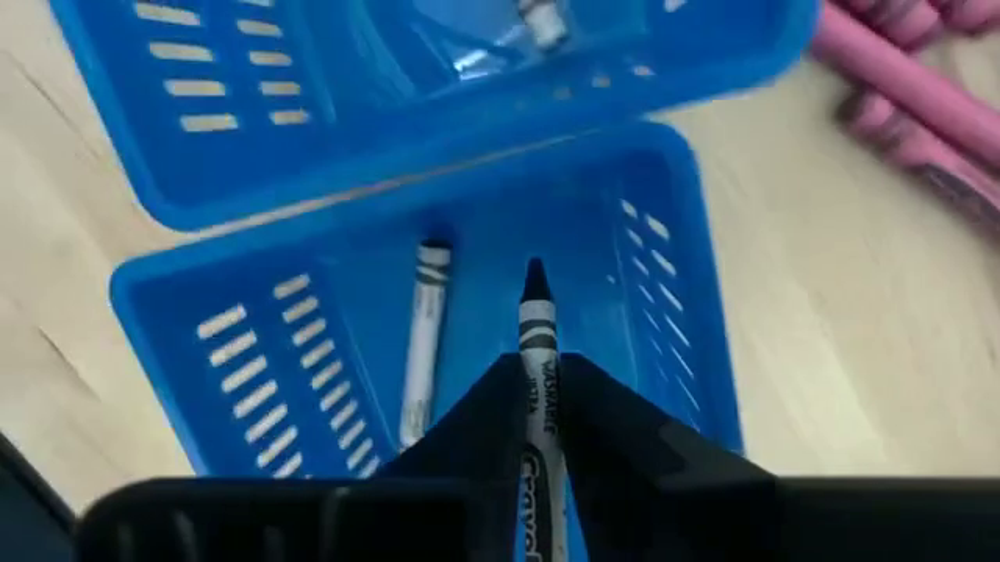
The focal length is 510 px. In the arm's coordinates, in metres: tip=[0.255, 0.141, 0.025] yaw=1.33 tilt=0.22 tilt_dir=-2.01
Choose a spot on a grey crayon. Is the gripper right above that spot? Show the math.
Grey crayon: at (536, 337)
Where the gripper would land: (560, 310)
Error right in the picture: about -0.001 m
Error up in the picture: about 0.009 m, after correcting for the viewing angle (in raw pixels, the point is below the landing spot)
Picture right, in the arm's axes = (cos(yaw), sin(yaw)) = (cos(1.33), sin(1.33)) = (0.238, 0.971)
Picture up, in the arm's axes = (-sin(yaw), cos(yaw)) = (-0.971, 0.238)
Move = error right * picture right + error up * picture up = -0.001 * (0.238, 0.971) + 0.009 * (-0.971, 0.238) = (-0.009, 0.001) m
Goal = tip + move = (0.255, 0.141) + (-0.009, 0.001) = (0.246, 0.142) m
Distance to move = sqrt((-0.009)^2 + 0.001^2) = 0.009 m
Lined up (within 0.02 m)? 0.009 < 0.02, so yes
